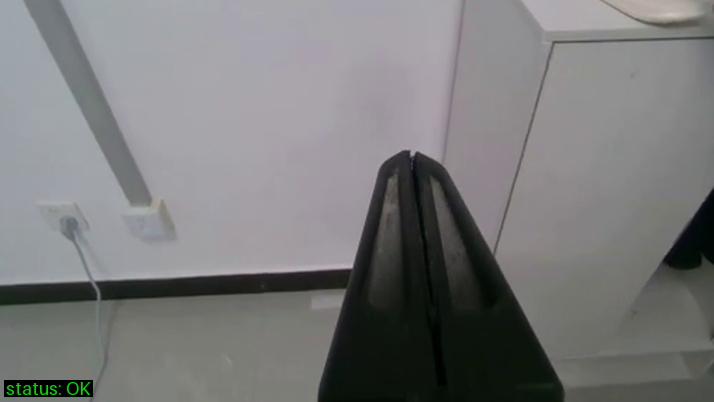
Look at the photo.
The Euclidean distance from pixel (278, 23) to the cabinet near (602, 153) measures 38.2cm.
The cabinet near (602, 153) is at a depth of 39.3cm.
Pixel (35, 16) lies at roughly 50.8cm from the camera.
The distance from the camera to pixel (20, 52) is 54.5cm.
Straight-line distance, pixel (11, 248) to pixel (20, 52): 39.1cm.
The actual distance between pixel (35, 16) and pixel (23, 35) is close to 4.2cm.
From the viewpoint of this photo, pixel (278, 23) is 53.9cm away.
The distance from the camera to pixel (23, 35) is 53.2cm.
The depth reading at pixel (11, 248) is 78.1cm.
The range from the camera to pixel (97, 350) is 82.4cm.
